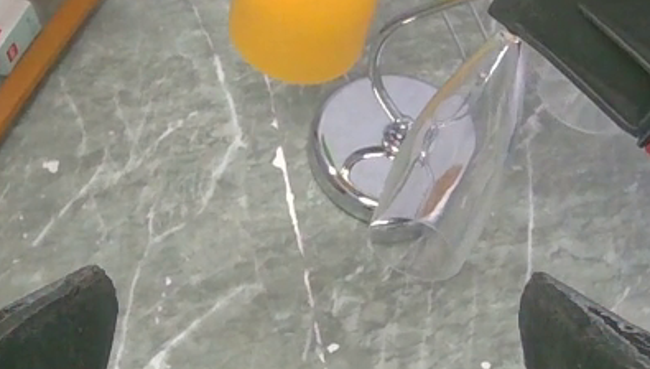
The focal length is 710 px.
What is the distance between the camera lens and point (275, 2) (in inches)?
14.43

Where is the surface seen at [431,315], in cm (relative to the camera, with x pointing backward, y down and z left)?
(-52.6, 9.8, -8.0)

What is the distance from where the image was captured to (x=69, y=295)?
0.127 m

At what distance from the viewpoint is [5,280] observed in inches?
19.82

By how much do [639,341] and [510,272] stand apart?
18.30 inches

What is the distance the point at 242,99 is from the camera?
61.3 centimetres

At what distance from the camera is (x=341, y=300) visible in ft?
1.721

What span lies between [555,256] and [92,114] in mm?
393

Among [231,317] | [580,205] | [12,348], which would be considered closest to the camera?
[12,348]

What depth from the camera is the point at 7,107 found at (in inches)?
21.75

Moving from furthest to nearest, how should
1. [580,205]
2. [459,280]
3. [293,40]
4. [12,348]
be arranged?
[580,205] → [459,280] → [293,40] → [12,348]

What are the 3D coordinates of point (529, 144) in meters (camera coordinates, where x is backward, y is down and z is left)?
(-0.624, -0.035, -0.181)

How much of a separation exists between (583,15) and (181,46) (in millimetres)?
430

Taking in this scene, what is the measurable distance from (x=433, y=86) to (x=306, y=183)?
144 millimetres

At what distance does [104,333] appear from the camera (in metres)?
0.144

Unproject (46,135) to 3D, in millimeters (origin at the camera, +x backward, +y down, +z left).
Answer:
(-571, -38, 221)

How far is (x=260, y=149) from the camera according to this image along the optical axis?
58.9 centimetres

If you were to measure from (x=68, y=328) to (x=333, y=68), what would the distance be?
300mm

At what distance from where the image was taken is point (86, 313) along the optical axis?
0.133 metres

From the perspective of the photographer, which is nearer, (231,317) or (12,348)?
(12,348)

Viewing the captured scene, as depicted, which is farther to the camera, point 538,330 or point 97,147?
point 97,147

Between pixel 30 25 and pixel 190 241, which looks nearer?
pixel 190 241

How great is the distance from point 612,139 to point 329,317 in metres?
0.318
